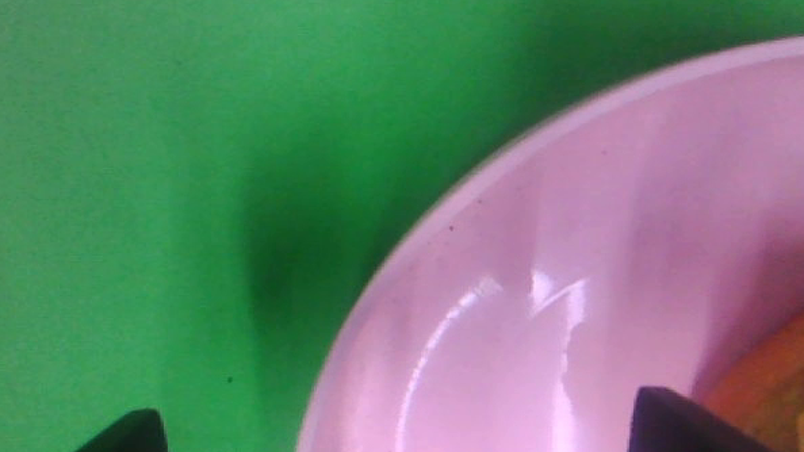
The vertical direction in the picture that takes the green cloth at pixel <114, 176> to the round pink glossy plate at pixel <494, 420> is down.
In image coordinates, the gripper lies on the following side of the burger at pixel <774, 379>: left.
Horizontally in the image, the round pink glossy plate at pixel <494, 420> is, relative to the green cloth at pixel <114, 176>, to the right.
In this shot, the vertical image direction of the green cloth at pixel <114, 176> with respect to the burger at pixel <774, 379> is up.
